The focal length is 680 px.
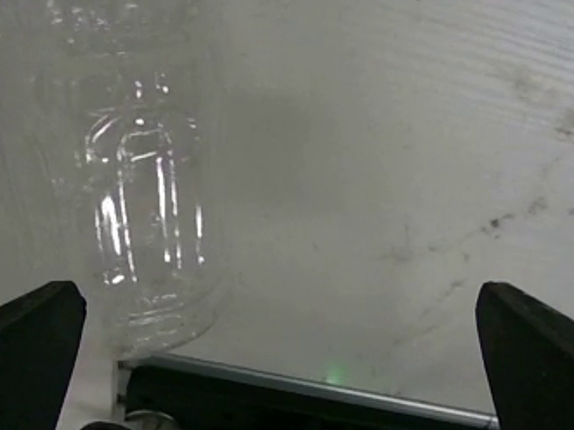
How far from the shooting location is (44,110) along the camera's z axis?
0.761ft

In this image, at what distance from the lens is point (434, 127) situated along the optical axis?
21.8 centimetres

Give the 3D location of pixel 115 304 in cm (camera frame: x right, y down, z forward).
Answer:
(-7.4, 3.9, 29.5)

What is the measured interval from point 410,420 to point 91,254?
0.552 feet

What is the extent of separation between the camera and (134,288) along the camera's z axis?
0.939ft

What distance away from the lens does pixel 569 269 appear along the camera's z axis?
252 mm

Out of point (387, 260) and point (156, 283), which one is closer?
point (387, 260)

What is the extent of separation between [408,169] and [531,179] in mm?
42

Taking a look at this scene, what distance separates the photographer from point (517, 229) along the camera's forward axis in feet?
0.794

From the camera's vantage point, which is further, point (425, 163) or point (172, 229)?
point (172, 229)

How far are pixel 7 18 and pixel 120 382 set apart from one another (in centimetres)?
18.4

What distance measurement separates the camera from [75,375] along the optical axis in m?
0.328

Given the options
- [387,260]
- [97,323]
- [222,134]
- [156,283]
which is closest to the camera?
[222,134]

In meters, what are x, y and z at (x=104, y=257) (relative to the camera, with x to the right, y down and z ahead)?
(-0.073, 0.017, 0.276)

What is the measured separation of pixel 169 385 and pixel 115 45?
0.573 ft

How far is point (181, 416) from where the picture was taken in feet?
1.117

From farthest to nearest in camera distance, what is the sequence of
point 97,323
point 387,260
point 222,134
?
point 97,323, point 387,260, point 222,134

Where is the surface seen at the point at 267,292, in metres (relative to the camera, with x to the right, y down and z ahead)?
(-0.008, 0.032, 0.279)

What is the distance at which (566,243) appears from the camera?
24.4 cm

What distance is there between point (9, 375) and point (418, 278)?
0.590 feet

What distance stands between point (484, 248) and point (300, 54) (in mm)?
102

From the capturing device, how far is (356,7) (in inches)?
7.70
